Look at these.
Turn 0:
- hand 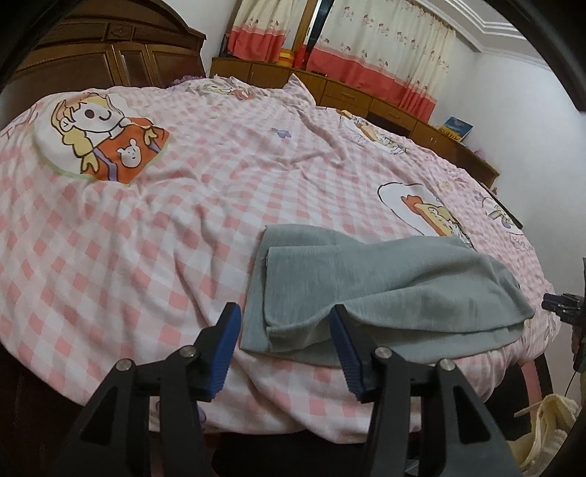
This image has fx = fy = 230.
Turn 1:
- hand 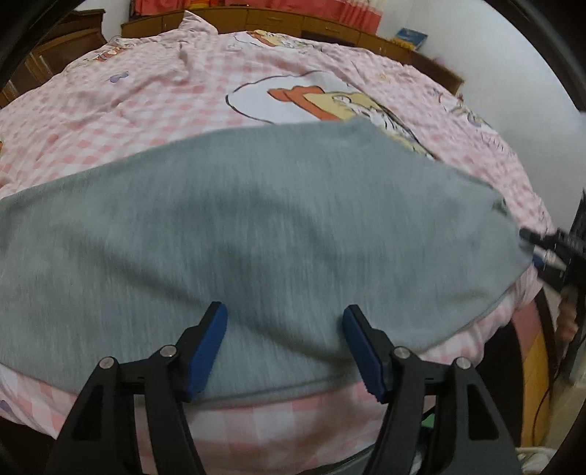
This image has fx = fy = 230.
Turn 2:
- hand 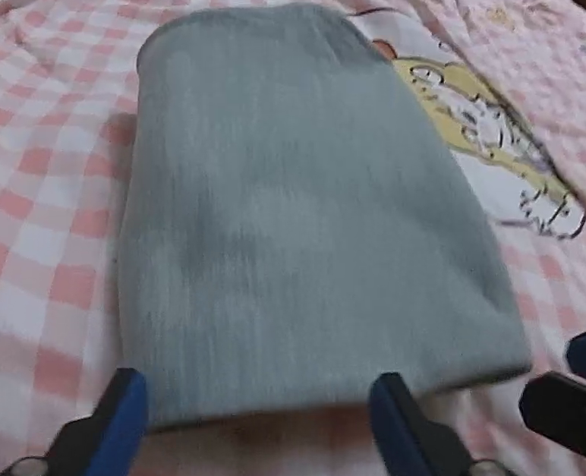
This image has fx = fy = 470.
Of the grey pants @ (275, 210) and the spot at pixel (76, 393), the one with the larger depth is the grey pants @ (275, 210).
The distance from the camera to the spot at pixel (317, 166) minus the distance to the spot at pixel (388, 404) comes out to 0.090 meters.
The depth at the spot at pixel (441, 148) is 0.224 meters.
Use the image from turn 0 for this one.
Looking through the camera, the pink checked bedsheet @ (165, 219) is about 0.199 meters away.
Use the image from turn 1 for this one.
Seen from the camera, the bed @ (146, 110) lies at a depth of 0.226 meters.
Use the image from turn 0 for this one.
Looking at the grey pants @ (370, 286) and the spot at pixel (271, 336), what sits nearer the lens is the spot at pixel (271, 336).
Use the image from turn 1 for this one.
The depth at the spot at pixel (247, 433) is 0.088 meters.
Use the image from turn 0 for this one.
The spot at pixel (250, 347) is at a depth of 0.160 meters.
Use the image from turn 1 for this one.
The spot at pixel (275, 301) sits 0.114 meters from the camera.
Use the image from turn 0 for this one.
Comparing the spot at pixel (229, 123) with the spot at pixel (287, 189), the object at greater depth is the spot at pixel (229, 123).
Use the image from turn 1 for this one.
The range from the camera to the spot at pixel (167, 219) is 0.113 meters.
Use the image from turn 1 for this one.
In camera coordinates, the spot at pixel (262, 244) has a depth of 0.121 meters.
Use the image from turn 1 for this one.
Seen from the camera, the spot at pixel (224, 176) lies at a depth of 0.131 meters.
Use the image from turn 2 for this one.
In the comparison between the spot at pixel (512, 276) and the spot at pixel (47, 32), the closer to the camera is the spot at pixel (512, 276).
